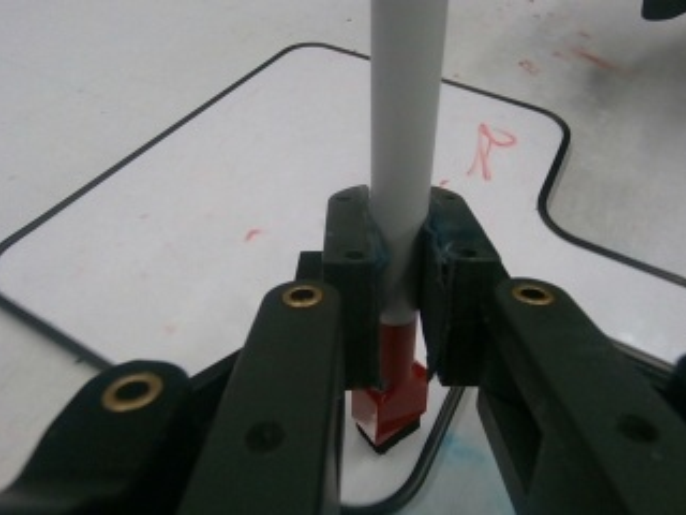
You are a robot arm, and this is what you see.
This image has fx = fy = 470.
The surface at [622, 337] to the surface at [453, 425], how far? Tell me briefly.
Answer:
~64 mm
Find the depth of the red scribble at [485, 149]. Tell me briefly.
Answer:
Close to 207 mm.
the surface at [609, 301] vs the surface at [363, 256], which is further away
Answer in a sentence.
Answer:
I'd go with the surface at [609, 301].
Camera-to-surface at [547, 104] range? Tell me briefly.
Answer:
Roughly 240 mm.
What's the depth of the surface at [354, 273] in this frame? Answer in a sentence.
Answer:
It's roughly 74 mm from the lens.
Quick check: how far is the red scribble at [485, 149] from the surface at [547, 104]? Tell me briefly.
Answer:
Somewhere around 64 mm.
What depth does the camera see the surface at [153, 252] at? Tell me briefly.
Answer:
About 167 mm.
how far apart the surface at [363, 256] and the surface at [153, 252]
Tell me briefly.
Answer:
Looks like 115 mm.
